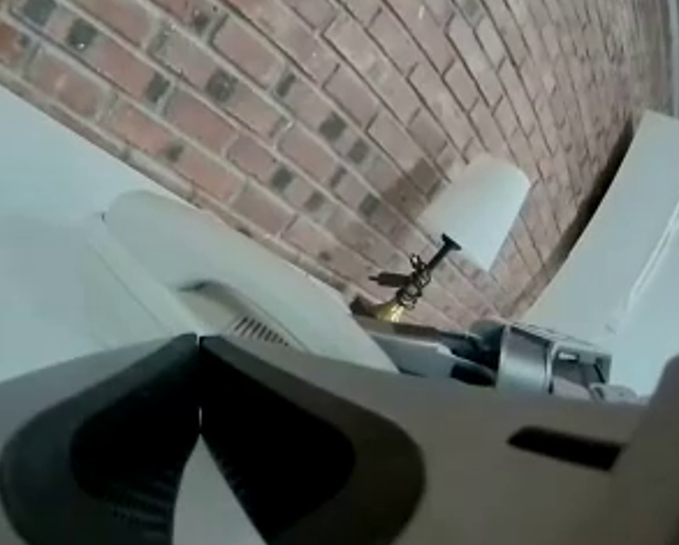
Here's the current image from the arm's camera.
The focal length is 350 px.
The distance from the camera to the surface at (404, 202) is 0.734 metres.
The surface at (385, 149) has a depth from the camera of 0.627 metres.
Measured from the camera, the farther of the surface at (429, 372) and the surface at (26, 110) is the surface at (26, 110).
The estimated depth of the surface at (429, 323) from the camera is 1.081 metres.
